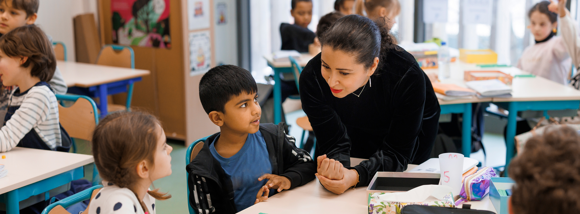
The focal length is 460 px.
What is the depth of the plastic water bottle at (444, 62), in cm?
337.7
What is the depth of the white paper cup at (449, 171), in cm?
120.9
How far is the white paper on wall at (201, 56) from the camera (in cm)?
385.4
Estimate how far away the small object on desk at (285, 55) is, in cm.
374.0
